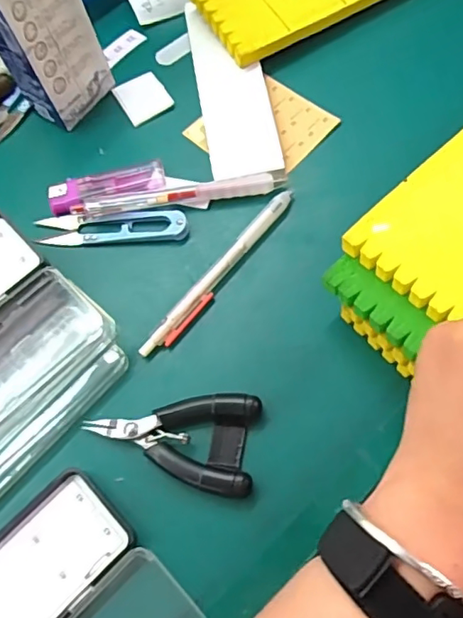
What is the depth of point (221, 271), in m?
0.337
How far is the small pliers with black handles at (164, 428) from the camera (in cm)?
30.2
